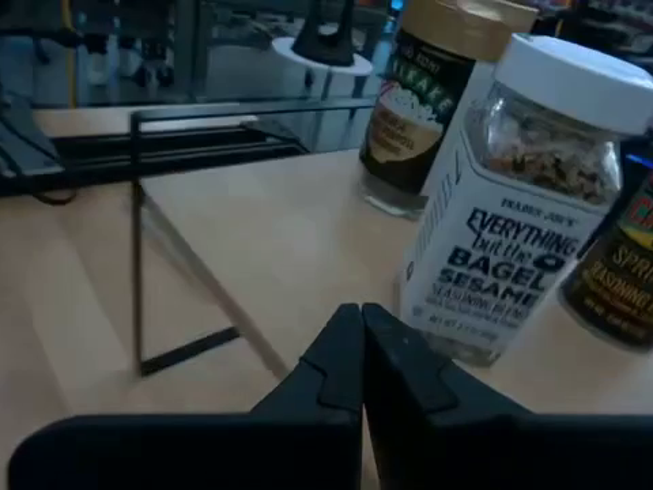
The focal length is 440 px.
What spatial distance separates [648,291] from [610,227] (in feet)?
0.10

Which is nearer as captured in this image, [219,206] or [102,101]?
[219,206]

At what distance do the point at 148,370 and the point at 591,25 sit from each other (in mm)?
2650

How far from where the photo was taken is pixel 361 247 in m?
0.21

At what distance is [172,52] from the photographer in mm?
2411

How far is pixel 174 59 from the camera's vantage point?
2.39 metres

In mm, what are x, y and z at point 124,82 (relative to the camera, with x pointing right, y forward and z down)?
(-1228, 2644, -987)

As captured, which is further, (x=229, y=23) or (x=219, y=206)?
(x=229, y=23)

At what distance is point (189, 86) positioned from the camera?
2.44m

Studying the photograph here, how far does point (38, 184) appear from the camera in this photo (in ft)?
1.35

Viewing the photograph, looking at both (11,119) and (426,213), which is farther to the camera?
(11,119)

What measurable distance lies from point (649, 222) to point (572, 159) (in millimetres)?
83

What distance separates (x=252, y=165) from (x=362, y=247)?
8.5cm

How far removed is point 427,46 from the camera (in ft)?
0.65

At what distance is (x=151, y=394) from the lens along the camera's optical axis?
0.933ft

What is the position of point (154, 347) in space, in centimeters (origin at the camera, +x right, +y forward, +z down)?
(-12.3, 31.3, 7.4)

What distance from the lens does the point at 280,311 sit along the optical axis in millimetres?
167
